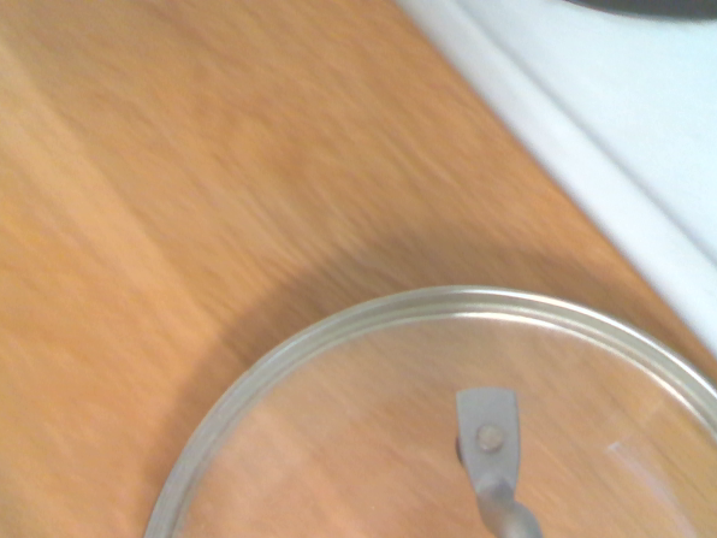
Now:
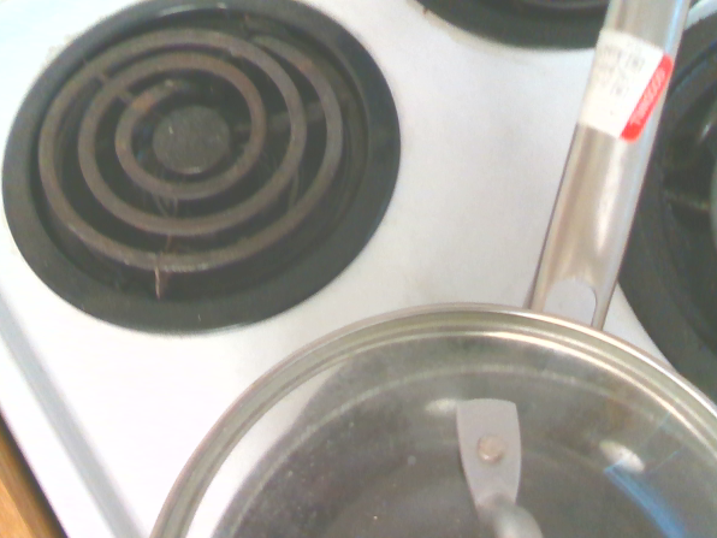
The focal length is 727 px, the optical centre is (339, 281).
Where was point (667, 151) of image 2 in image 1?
out of view
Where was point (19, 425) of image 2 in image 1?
[545, 142]
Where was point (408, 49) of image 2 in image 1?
out of view
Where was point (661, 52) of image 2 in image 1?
out of view
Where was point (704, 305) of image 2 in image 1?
out of view
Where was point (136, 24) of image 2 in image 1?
out of view
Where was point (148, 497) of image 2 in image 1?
out of view
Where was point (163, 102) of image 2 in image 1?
out of view
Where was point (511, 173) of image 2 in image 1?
out of view
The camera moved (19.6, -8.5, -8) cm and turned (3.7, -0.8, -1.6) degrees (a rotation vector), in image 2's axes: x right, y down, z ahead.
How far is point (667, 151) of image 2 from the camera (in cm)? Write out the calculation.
In image 1: out of view, so can't triangulate
Estimated depth ≈ 33.5 cm
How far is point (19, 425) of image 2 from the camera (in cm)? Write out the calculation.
In image 1: (545, 142)
Lens distortion: small
Without the rotation = (545, 142) rotated by (-3.7, 0.8, 1.6) degrees = (557, 196)
Disparity in x = 557 - 19 = 538 px
Pixels from centre = 557 - 339 = 218 px
Depth = (focal length · move right - pixels from centre · move ahead) / disparity = (727 · 19.6 - 218 · (-8)) / 538 = (14249.2 - (-1744)) / 538 = 15993.2 / 538 = 29.7 cm
